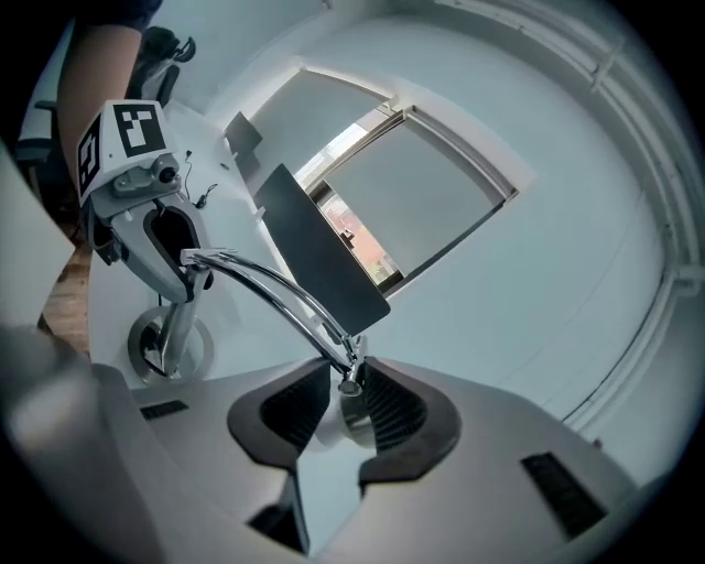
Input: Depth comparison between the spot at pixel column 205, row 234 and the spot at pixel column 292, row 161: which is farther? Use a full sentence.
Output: Between the spot at pixel column 205, row 234 and the spot at pixel column 292, row 161, the greater distance from the camera belongs to the spot at pixel column 292, row 161.
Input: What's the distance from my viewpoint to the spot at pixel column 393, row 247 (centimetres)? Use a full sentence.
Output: The range from the camera to the spot at pixel column 393, row 247 is 76.7 cm.
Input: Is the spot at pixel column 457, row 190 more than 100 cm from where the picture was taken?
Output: No
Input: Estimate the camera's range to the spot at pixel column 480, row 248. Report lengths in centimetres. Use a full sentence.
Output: The picture puts the spot at pixel column 480, row 248 at a depth of 46.2 cm.
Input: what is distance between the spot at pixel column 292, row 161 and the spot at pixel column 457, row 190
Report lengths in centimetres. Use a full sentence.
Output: The vector from the spot at pixel column 292, row 161 to the spot at pixel column 457, row 190 has a length of 94.4 cm.
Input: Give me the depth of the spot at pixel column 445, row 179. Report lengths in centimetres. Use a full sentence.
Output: The range from the camera to the spot at pixel column 445, row 179 is 65.9 cm.
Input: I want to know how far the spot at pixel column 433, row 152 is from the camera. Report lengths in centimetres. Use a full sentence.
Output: From where the picture was taken, the spot at pixel column 433, row 152 is about 66.7 cm away.
